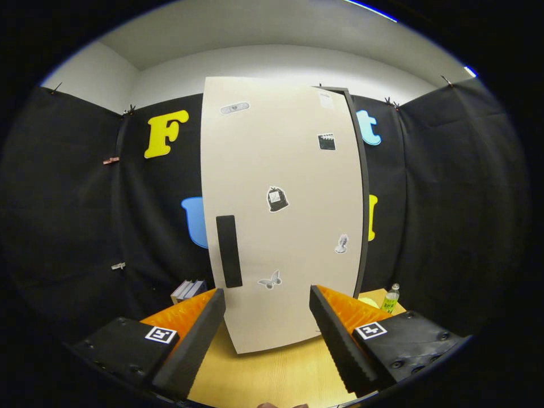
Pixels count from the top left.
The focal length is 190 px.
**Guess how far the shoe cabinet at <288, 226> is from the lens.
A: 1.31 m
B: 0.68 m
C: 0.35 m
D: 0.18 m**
C

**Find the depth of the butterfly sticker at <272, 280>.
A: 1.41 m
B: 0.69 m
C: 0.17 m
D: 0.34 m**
D

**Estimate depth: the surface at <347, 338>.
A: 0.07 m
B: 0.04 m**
A

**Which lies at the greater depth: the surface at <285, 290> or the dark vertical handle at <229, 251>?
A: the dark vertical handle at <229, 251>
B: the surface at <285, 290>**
B

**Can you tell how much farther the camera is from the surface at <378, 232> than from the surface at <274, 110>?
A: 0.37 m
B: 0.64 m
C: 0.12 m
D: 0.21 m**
B

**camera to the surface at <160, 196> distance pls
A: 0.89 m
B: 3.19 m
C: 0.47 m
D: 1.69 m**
A

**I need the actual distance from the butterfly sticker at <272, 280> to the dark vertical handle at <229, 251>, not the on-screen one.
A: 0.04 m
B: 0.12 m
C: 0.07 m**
B

